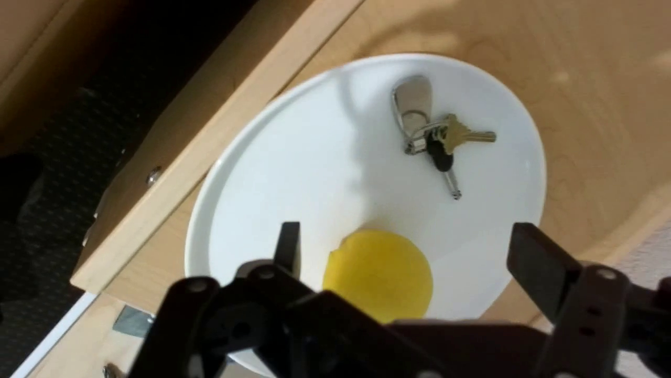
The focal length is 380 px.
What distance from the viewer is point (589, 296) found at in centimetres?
9.8

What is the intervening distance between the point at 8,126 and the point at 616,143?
0.448m

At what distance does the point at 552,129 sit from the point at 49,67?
1.126 ft

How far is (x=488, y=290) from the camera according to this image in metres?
0.329

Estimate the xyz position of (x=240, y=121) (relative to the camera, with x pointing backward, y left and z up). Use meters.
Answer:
(-0.217, 0.055, 0.039)

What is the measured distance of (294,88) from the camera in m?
0.202

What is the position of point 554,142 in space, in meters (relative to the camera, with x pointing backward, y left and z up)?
(-0.300, -0.169, 0.038)

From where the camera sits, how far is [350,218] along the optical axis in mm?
267

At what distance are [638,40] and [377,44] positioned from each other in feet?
0.678

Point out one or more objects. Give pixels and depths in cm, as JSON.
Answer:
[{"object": "yellow fruit", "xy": [380, 275], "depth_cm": 22.7}, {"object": "white plate", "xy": [315, 184], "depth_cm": 24.6}, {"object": "keys", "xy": [450, 137], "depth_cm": 24.7}]

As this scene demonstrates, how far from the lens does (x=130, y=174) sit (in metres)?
0.284

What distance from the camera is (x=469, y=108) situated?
0.250 m

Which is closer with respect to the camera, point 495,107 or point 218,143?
point 218,143

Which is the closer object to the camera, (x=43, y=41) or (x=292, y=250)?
(x=292, y=250)

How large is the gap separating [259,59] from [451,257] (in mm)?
208

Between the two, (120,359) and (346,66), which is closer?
(346,66)

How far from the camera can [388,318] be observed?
22.3 cm

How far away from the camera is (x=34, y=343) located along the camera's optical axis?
29.0 centimetres
